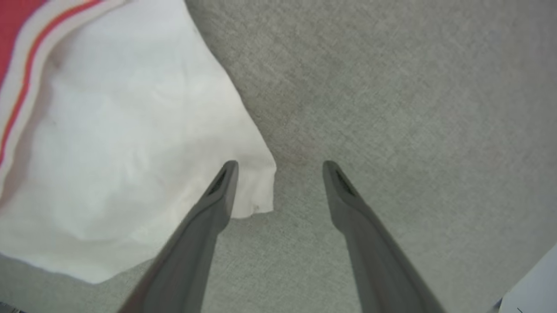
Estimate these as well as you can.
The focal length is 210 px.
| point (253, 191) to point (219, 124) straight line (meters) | 0.041 |
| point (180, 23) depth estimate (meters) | 0.087 |
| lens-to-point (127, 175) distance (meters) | 0.105 |
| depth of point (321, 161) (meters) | 0.120 |
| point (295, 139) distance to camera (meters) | 0.114 |
